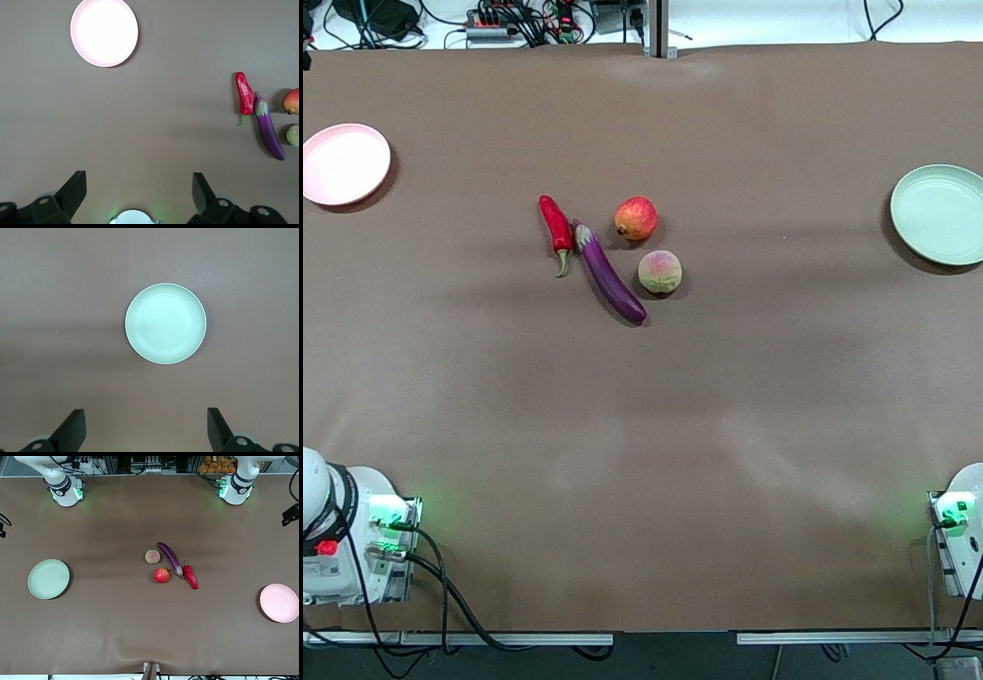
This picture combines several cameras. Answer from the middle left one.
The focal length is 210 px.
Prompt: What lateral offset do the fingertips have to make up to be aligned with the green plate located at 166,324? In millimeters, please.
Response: 32 mm right.

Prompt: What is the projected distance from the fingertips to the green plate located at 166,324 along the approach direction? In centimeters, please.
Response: 43.3 cm.

